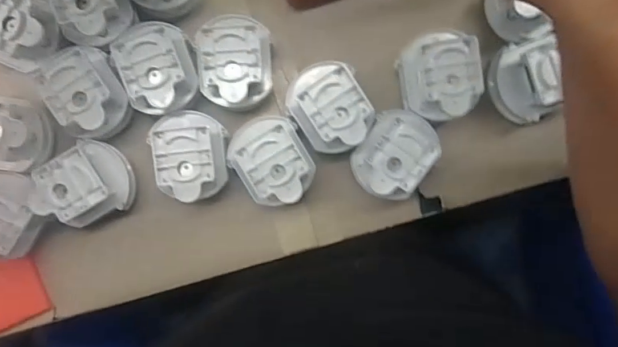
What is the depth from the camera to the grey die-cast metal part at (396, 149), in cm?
36.1
